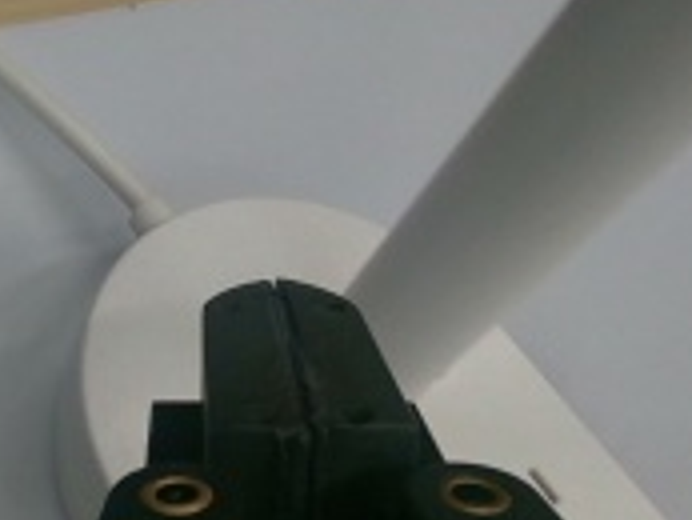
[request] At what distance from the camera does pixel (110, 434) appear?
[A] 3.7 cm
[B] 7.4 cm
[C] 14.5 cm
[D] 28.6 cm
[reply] C
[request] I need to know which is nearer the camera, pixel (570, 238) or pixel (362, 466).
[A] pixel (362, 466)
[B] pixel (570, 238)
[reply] A
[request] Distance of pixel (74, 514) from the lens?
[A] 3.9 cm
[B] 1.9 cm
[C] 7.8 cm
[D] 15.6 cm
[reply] D
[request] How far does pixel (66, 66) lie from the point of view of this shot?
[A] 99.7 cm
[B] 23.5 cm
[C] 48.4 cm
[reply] B
